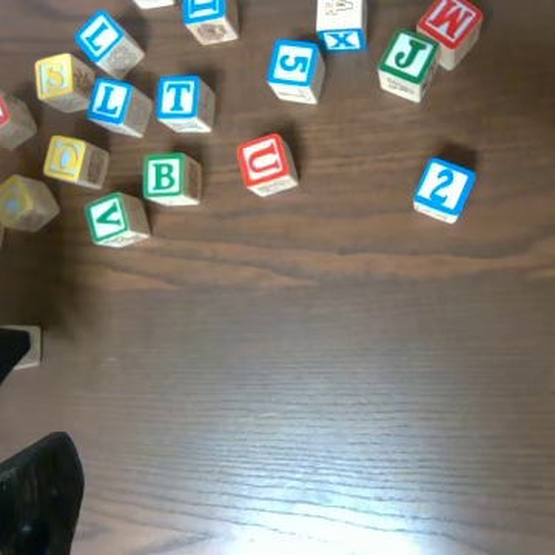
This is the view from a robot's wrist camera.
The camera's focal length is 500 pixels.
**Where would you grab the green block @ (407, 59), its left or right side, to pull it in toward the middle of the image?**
left

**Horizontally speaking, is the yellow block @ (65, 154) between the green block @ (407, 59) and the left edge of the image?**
yes

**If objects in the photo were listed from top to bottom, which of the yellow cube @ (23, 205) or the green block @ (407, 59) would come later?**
the yellow cube

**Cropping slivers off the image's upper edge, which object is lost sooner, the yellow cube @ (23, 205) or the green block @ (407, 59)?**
the green block

